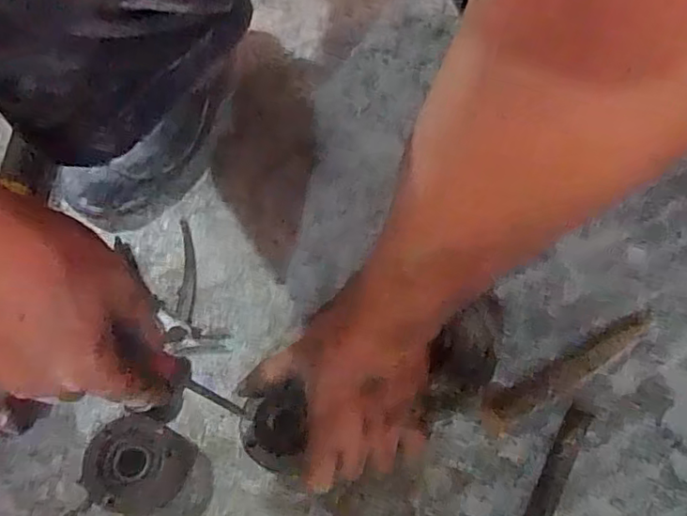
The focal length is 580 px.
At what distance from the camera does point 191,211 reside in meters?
0.53

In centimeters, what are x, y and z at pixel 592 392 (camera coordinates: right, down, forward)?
(18.8, 10.2, 43.1)

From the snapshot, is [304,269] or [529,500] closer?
[529,500]

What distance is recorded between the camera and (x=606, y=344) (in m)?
0.45

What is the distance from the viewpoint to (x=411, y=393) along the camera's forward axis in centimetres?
38.3

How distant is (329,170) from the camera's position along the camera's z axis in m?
0.54

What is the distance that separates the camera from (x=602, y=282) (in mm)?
482

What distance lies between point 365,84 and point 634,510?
1.433 feet

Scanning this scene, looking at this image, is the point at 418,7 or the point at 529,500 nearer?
the point at 529,500

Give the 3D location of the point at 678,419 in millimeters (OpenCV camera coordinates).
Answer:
(249, 121, 424)

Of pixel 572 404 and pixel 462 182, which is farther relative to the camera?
pixel 572 404

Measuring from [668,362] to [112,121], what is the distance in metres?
0.42

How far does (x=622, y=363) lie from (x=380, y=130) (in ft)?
0.96

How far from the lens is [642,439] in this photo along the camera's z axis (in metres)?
0.42

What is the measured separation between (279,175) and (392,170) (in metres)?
0.10

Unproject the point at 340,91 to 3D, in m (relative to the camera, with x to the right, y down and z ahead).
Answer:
(-0.004, -0.162, 0.584)

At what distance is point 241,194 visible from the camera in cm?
53.4

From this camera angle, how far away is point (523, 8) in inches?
7.85

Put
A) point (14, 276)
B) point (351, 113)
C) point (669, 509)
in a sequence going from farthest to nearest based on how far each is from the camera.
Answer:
point (351, 113)
point (669, 509)
point (14, 276)

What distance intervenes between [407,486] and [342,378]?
0.357ft

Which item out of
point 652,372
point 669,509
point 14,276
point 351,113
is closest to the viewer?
point 14,276

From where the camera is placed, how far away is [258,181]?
21.28 inches

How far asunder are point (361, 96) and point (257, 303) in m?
0.24
